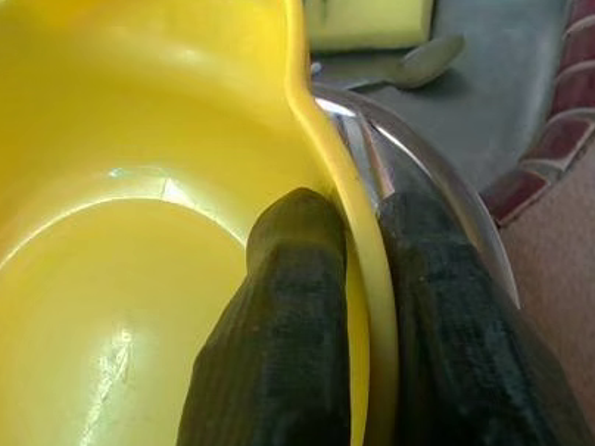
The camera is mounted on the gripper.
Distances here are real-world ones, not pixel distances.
straight-line distance pixel (480, 140) to pixel (83, 342) = 0.283 m
pixel (84, 442) camera range = 0.126 m
pixel (345, 215) observed depth = 0.079 m
